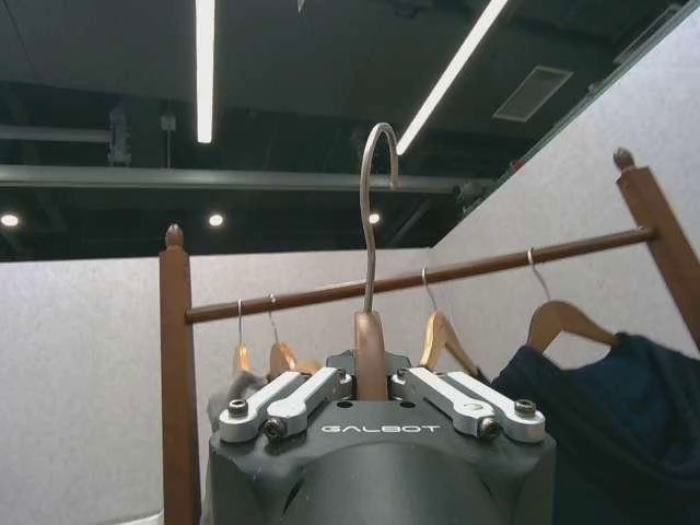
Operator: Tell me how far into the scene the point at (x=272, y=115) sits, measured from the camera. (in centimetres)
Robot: 425.9
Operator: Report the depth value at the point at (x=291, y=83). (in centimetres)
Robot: 340.7
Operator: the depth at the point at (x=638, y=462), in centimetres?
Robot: 48.7
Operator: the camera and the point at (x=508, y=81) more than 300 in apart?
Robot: No
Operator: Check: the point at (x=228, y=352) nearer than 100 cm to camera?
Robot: No
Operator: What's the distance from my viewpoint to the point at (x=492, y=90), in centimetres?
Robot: 382.8
